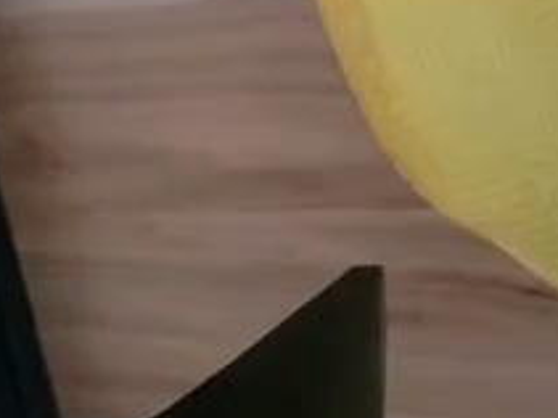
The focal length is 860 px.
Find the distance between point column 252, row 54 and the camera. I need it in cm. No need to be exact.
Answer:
Approximately 14 centimeters.
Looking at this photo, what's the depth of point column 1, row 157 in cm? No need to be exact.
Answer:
Approximately 17 centimeters.
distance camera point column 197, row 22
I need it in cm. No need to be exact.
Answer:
Approximately 14 centimeters.
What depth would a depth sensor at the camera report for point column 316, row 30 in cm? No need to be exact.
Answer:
Approximately 13 centimeters.
